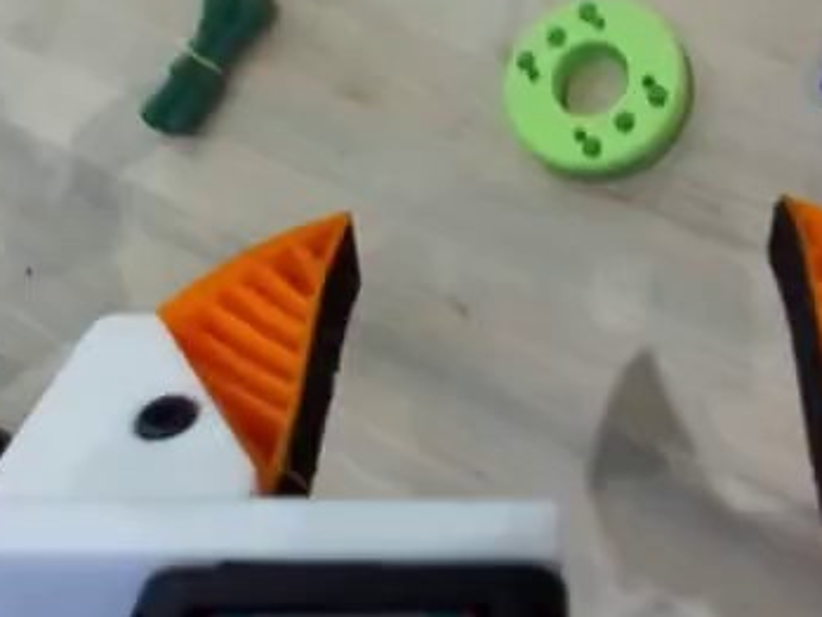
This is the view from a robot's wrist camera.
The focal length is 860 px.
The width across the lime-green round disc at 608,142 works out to 0.087 m.
